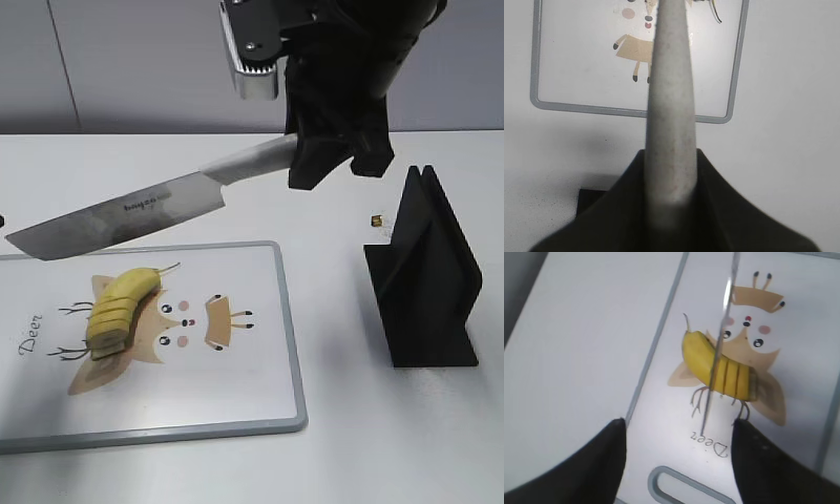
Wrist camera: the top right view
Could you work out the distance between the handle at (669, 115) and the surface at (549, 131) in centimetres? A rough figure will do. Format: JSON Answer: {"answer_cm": 24}
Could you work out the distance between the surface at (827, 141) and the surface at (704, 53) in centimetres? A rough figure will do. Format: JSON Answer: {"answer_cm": 20}
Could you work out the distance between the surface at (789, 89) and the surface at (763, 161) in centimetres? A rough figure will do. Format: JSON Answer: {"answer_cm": 10}
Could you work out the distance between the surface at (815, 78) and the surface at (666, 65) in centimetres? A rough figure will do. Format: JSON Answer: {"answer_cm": 29}
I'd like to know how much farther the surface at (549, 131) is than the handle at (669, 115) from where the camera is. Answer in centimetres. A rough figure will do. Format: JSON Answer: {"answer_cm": 19}
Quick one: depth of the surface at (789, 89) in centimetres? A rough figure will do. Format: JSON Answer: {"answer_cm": 32}
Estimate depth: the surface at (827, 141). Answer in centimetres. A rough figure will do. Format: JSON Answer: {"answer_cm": 34}
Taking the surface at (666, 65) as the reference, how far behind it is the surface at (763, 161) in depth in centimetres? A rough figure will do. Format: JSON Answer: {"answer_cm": 23}
